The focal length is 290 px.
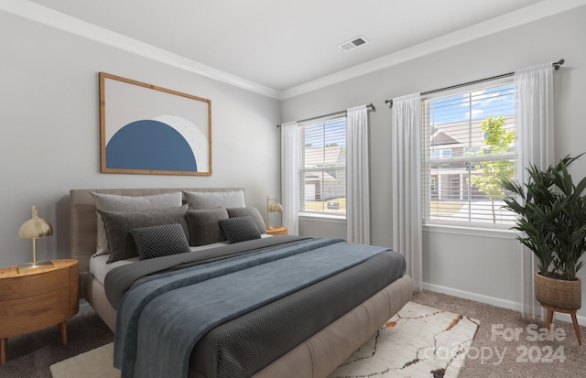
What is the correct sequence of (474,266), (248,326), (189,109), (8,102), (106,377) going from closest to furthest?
(248,326) → (106,377) → (8,102) → (474,266) → (189,109)

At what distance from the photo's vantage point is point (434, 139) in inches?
133

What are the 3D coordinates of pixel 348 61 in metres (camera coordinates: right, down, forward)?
(0.71, -1.64, 3.80)

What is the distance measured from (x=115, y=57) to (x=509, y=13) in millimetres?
3942

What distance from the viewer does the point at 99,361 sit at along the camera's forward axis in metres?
2.06

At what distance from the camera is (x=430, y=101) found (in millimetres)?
3408

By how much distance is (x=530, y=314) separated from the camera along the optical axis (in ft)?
8.80

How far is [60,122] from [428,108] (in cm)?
382

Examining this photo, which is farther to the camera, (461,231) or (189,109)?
(189,109)

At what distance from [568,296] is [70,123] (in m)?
4.47

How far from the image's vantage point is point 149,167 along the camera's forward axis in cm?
338

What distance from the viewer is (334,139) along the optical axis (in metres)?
4.36

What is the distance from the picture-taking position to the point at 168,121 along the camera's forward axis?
11.6 feet

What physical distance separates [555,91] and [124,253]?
3.99 m

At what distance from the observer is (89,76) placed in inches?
116

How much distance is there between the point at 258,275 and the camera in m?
1.89

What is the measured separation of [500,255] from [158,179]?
3.76m

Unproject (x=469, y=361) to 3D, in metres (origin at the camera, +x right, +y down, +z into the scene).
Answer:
(1.20, 1.17, 2.01)

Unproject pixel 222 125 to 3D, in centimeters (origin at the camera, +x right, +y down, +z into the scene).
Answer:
(-98, -89, 414)

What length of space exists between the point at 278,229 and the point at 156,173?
1764mm

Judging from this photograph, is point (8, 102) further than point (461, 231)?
No

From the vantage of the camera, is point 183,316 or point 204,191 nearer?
point 183,316

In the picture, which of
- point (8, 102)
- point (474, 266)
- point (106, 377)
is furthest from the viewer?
point (474, 266)
